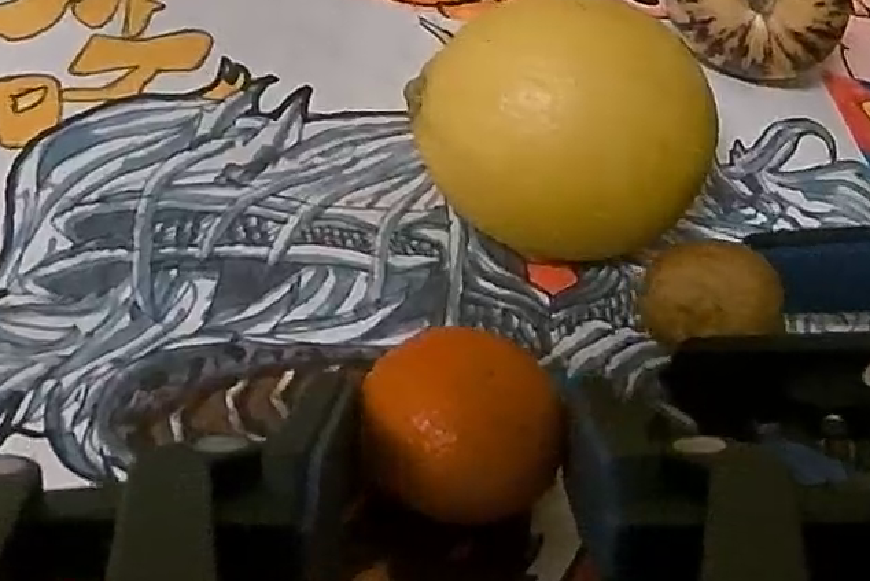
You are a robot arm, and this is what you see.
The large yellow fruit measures 5.8cm across.
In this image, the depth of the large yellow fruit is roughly 19.2cm.
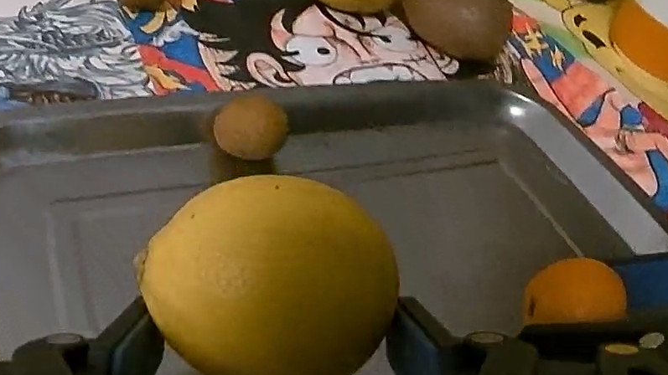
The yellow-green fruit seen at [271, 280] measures 5.3cm across.
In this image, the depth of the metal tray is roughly 27.6cm.
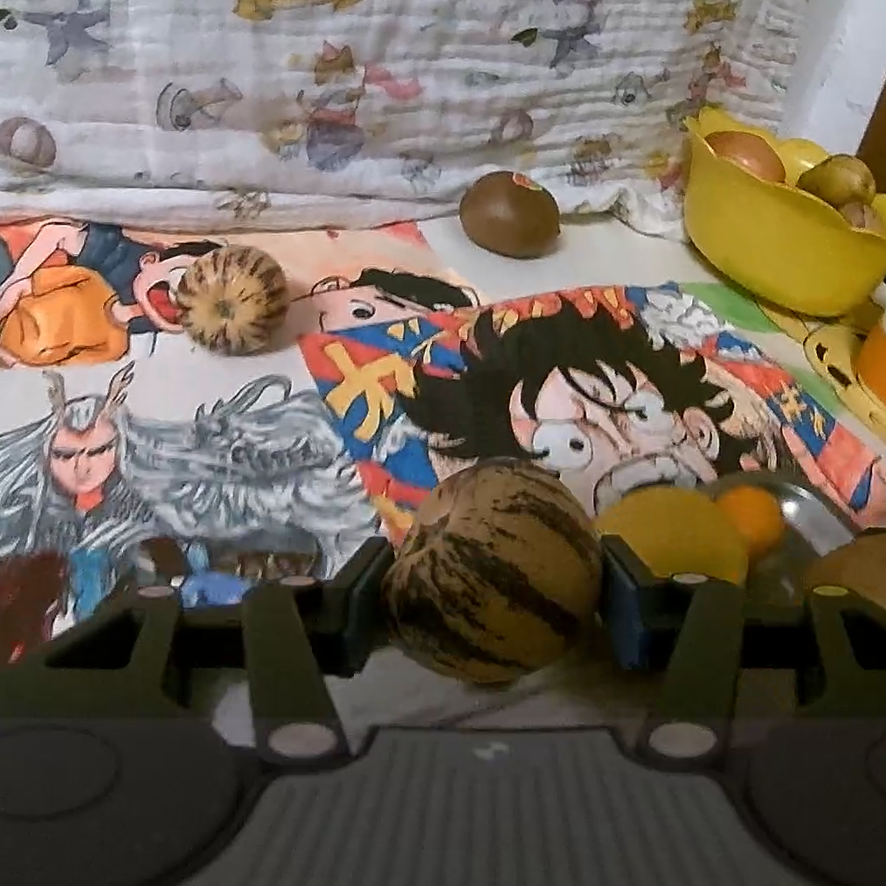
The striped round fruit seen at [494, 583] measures 4.2cm across.
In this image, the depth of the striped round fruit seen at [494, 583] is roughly 11.9cm.
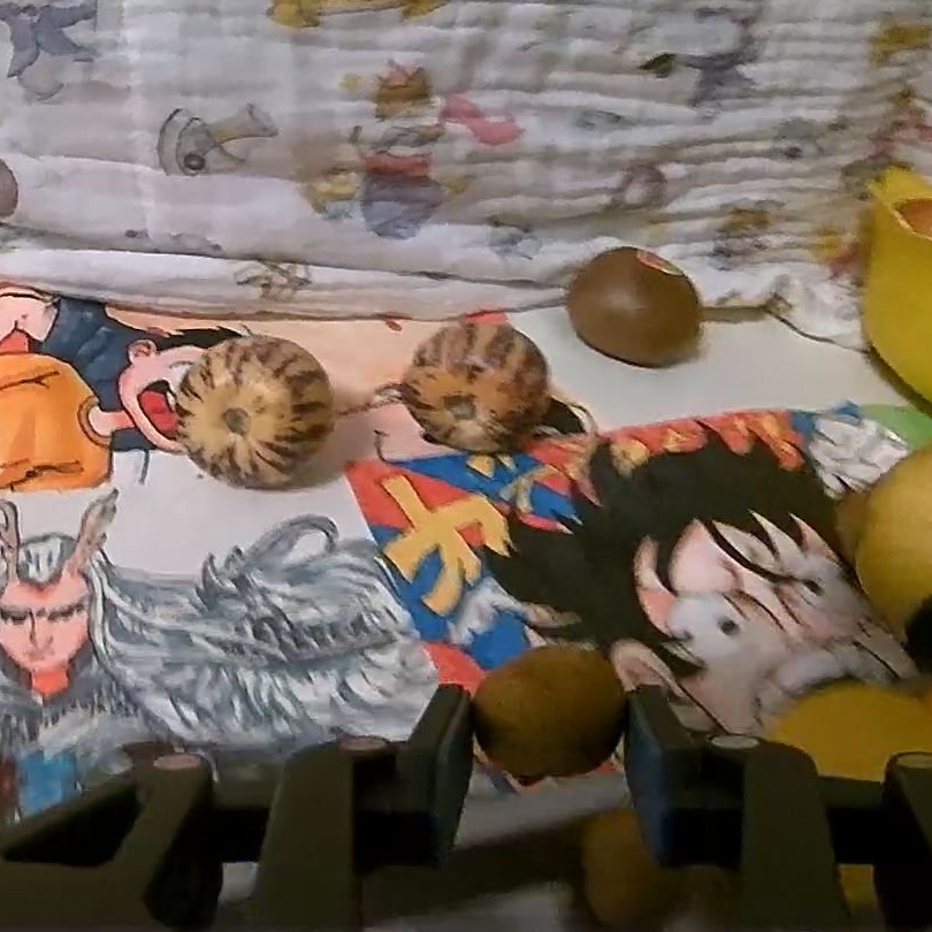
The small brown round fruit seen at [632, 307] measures 6.6cm across.
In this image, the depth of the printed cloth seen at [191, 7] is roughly 25.4cm.
